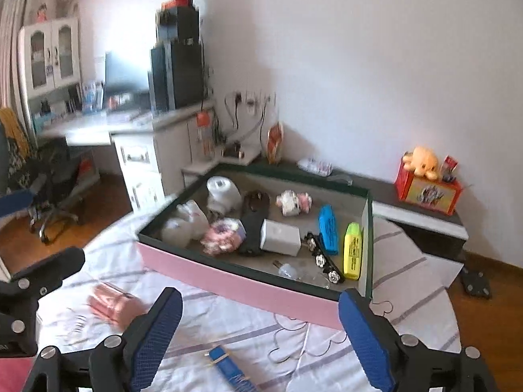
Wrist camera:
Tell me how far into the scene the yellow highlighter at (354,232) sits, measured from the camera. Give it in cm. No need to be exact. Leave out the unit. 33
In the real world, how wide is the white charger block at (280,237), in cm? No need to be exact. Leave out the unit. 5
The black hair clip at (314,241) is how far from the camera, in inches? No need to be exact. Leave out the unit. 13
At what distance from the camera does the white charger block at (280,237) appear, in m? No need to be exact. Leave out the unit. 0.31
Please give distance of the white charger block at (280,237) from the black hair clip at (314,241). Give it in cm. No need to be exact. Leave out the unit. 5
